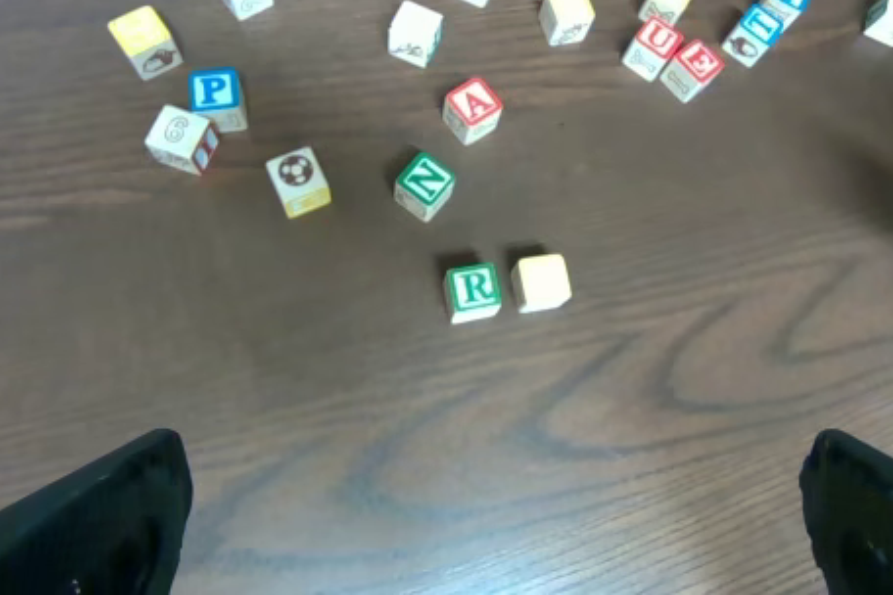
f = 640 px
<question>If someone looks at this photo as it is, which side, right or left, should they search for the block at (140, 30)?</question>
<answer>left</answer>
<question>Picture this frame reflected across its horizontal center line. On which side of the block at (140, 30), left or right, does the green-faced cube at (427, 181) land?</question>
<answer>right</answer>
